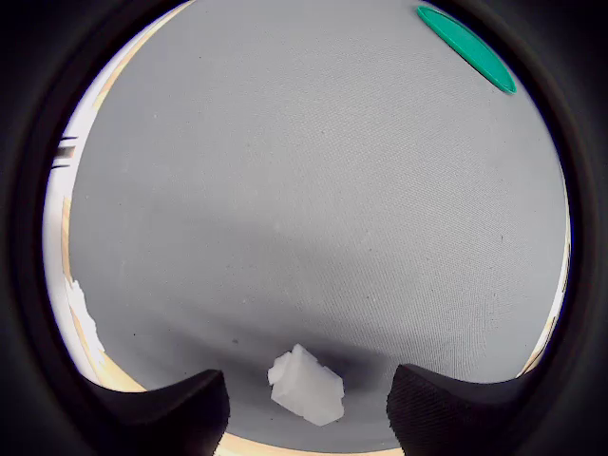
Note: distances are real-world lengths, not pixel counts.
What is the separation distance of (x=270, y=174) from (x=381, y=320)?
0.059m

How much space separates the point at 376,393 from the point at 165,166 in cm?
12.0

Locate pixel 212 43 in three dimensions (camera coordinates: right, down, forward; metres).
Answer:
(-0.041, -0.084, 0.072)

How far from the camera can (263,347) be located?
85mm

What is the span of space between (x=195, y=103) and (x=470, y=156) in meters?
0.103

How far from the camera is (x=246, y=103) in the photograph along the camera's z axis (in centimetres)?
7.6

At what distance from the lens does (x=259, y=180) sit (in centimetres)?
7.9

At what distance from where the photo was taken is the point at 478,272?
0.079m

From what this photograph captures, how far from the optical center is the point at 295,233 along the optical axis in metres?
0.080

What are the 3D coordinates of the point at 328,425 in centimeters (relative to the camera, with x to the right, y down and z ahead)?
(1.0, 8.9, 9.0)

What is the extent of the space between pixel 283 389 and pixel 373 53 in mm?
117

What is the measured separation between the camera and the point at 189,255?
8.2 centimetres

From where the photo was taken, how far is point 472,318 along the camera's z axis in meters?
0.082

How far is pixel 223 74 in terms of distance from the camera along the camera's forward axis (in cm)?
7.5

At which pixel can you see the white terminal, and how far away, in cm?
(305,384), 6.9 cm
